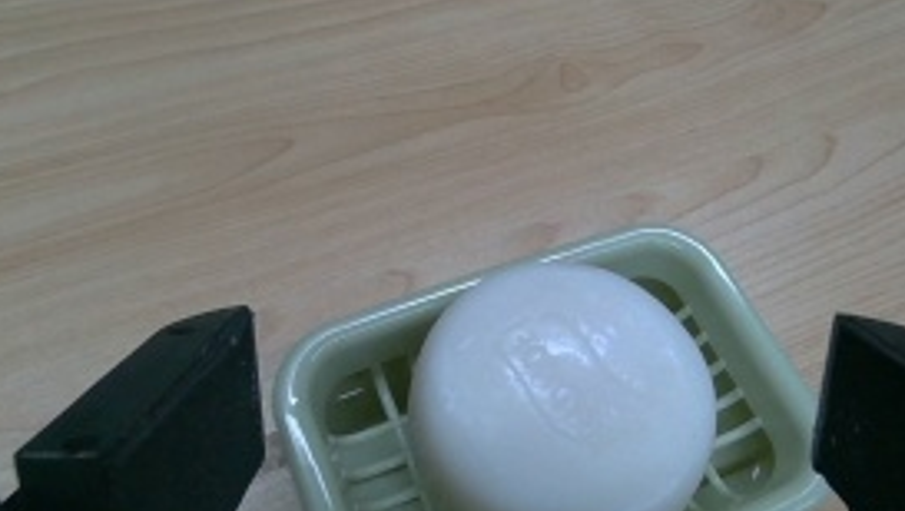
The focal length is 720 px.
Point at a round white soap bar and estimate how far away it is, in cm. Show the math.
Location: (561, 399)
Edges: (409, 418), (714, 418)
Size in the image = 714 - 409 = 305 px
Real size ≈ 6.4 cm
Depth = focal length · real size / size in the image = 720 · 6.4 / 305 = 15.1 cm
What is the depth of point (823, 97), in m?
0.274
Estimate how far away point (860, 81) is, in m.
0.281
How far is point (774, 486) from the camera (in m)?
0.168
